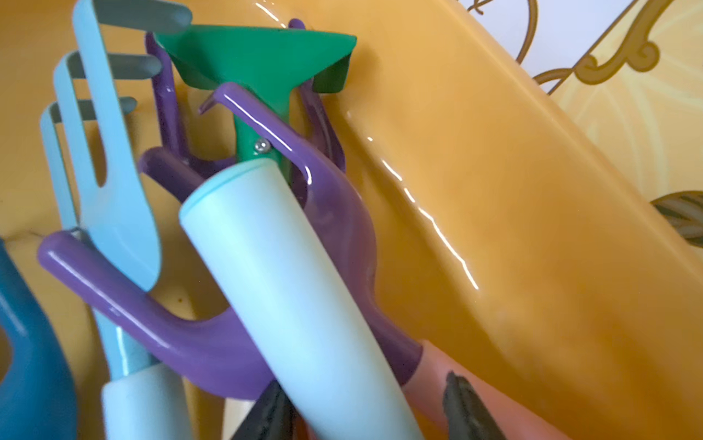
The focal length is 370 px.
nearest to cam (the smooth cylindrical handle seen at (306, 311)|the point at (278, 15)):
smooth cylindrical handle seen at (306, 311)
more remote of the point at (206, 244) and the point at (22, 144):
point at (22, 144)
camera-nearest of the point at (118, 324) and the point at (428, 121):
point at (118, 324)
the point at (539, 152) distance to camera (millimeters):
133
the point at (489, 49) depth from viewpoint (millimeters):
133
spatial distance the point at (539, 152) to the smooth cylindrical handle seen at (306, 311) (millimeters):
104
3D distance between the point at (206, 244) and the point at (22, 144) (millimeters):
126
